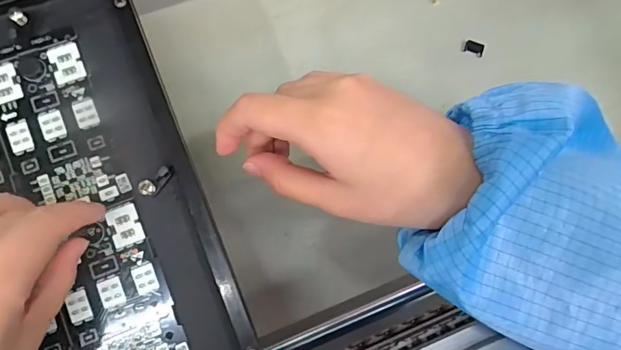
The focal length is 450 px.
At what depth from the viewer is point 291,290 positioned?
359 mm

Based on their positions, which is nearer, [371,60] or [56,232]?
[56,232]

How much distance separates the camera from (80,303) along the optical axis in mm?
246

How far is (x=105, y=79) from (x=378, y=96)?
16.2cm

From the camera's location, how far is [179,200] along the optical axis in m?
0.256

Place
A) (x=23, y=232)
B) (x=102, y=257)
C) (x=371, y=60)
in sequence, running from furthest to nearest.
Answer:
(x=371, y=60), (x=102, y=257), (x=23, y=232)

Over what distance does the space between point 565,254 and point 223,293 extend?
172mm

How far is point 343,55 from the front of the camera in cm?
38.2

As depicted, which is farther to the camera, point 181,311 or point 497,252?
point 181,311

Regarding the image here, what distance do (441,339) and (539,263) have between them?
3.57 inches

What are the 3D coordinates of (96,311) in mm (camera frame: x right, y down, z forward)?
(-116, 74, 246)

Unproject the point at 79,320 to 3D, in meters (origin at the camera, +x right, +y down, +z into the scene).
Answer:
(-0.125, 0.079, 0.245)

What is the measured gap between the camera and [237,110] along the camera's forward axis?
7.99 inches

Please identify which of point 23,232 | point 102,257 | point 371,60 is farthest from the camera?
point 371,60

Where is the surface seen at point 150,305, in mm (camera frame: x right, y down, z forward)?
(-88, 72, 250)

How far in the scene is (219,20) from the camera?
383 millimetres

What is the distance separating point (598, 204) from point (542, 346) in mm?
66

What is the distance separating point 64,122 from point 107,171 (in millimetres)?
37

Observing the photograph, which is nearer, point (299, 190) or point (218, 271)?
point (299, 190)

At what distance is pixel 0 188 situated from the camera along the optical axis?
24.9 centimetres

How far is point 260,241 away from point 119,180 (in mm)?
134

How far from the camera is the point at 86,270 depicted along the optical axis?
0.247 metres

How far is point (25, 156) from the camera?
0.252 metres
